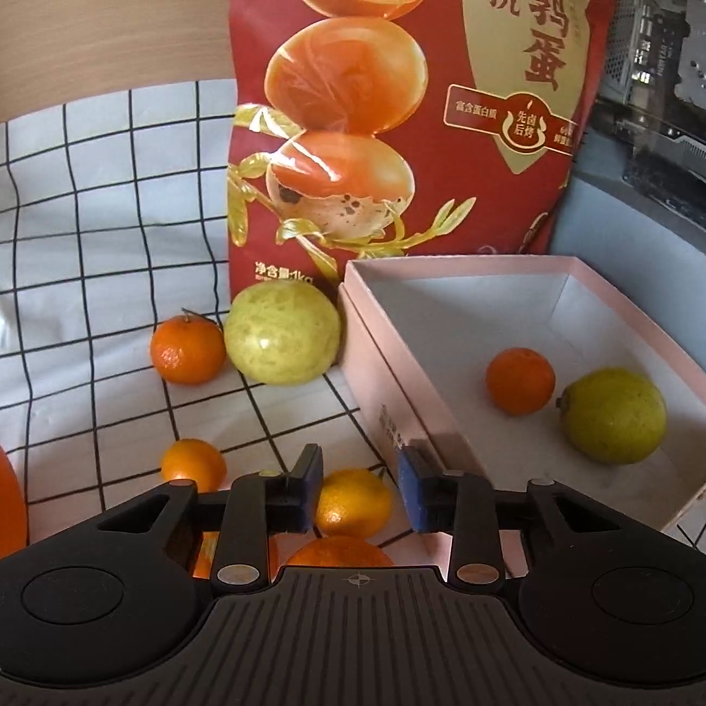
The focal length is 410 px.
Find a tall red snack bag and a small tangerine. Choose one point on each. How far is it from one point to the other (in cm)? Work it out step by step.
Tall red snack bag: at (400, 130), depth ~ 20.1 cm
Small tangerine: at (521, 380), depth ~ 22.1 cm
Difference across the image ~ 15.7 cm
Depth difference = 22.1 - 20.1 = 2.0 cm
Distance = sqrt(difference across the image**2 + depth difference**2) = sqrt(15.7**2 + 2.0**2) = 15.8 cm
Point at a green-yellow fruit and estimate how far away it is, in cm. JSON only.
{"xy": [613, 415], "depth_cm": 19.0}
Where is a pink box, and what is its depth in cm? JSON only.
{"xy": [388, 380], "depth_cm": 19.0}
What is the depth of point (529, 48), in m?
0.180
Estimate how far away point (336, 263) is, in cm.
24.9
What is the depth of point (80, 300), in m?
0.212
